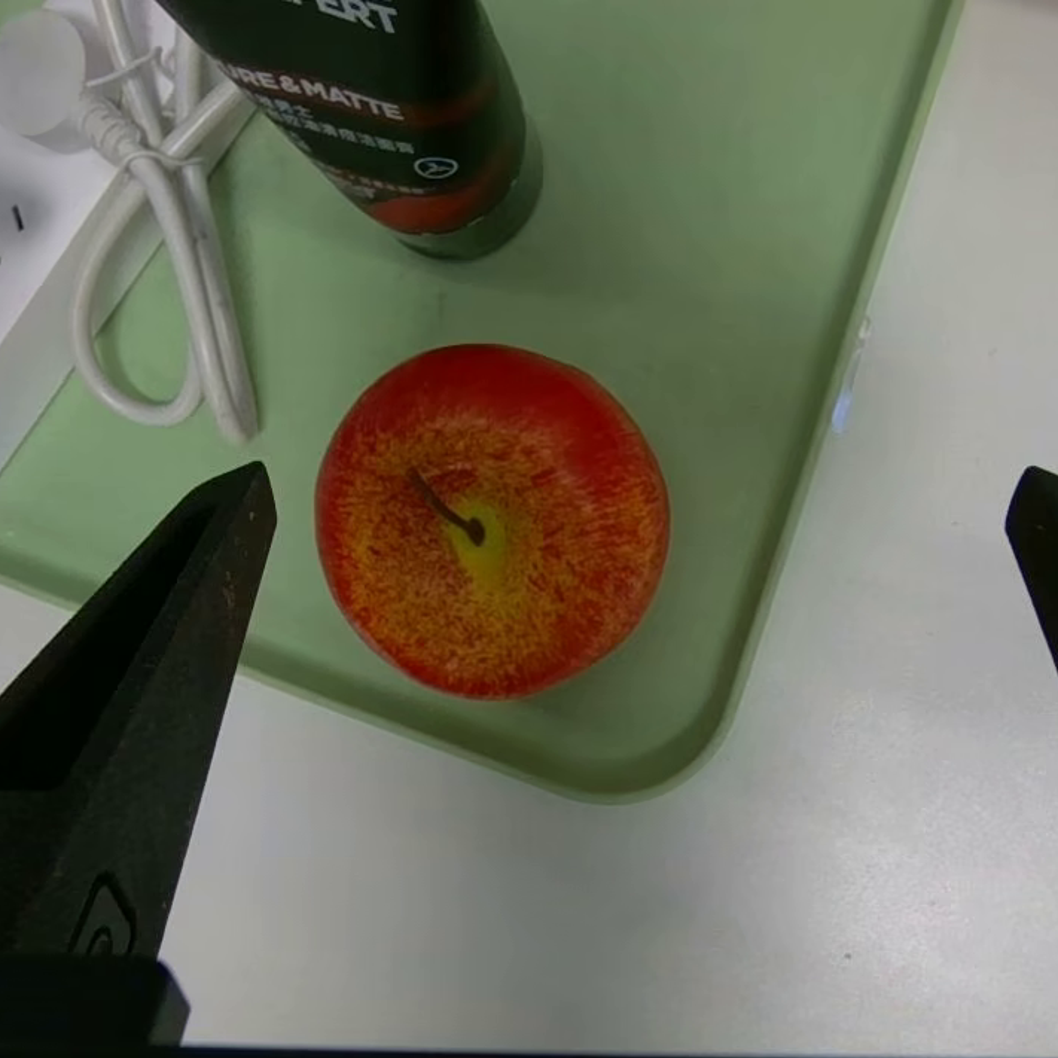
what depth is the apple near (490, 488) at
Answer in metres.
The depth is 0.196 m.
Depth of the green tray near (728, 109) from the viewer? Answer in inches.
The green tray near (728, 109) sits about 9.9 in away.
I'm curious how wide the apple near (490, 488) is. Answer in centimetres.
7.3 cm, roughly.
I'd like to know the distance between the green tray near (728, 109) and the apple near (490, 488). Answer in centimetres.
Approximately 13.0 cm.
